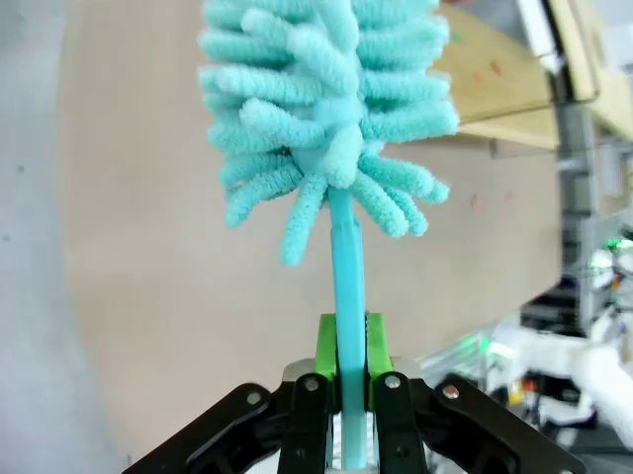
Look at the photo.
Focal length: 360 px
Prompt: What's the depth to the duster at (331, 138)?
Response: It's 12cm away.

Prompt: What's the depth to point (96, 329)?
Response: It's 36cm away.

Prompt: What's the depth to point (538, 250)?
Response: It's 85cm away.

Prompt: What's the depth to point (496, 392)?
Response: It's 102cm away.

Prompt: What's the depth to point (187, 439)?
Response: It's 9cm away.

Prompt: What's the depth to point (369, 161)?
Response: It's 13cm away.

